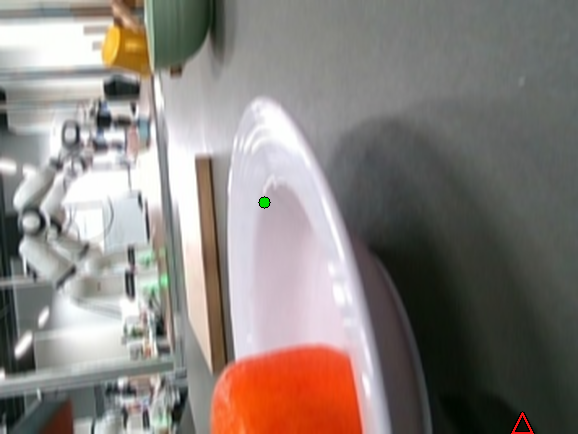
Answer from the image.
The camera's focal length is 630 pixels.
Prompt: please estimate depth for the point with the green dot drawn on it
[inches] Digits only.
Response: 10.7

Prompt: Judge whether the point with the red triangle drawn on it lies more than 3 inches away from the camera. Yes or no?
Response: yes

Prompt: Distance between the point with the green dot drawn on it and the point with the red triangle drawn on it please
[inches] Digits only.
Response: 5.9

